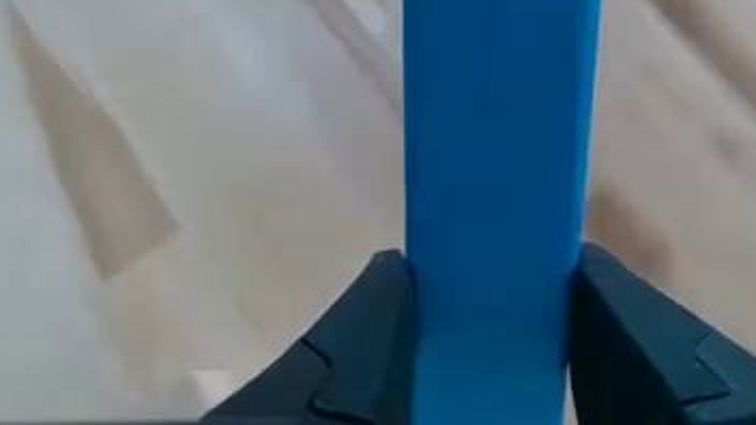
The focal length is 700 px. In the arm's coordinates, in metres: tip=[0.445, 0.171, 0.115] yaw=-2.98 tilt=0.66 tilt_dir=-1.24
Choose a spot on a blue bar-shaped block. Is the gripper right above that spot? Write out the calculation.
Blue bar-shaped block: pixel (501, 20)
Spot straight below the gripper: (483, 279)
Error right in the picture ~ 0.004 m
Error up in the picture ~ 0.028 m
Picture right, in the arm's axes = (cos(yaw), sin(yaw)) = (cos(-2.98), sin(-2.98)) = (-0.987, -0.161)
Picture up, in the arm's axes = (-sin(yaw), cos(yaw)) = (0.161, -0.987)
Move = error right * picture right + error up * picture up = 0.004 * (-0.987, -0.161) + 0.028 * (0.161, -0.987) = (0.001, -0.028) m
Target = tip + move = (0.445, 0.171) + (0.001, -0.028) = (0.446, 0.143) m
Length of the move = sqrt(0.001**2 + (-0.028)**2) = 0.028 m
Lined up (within 0.02 m)? 0.028 >= 0.02, so no
